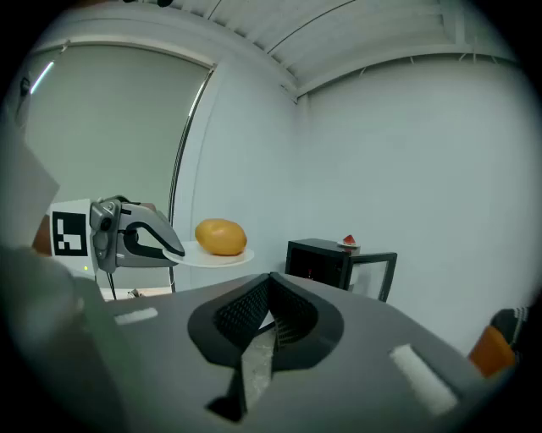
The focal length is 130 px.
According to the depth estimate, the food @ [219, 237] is 0.19 m from the camera.
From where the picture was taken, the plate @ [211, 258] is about 0.19 m away.
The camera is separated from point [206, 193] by 0.72 m.
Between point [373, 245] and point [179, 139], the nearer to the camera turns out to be point [179, 139].
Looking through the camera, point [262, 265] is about 1.01 m away.
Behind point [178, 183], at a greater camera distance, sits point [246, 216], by 0.31 m.
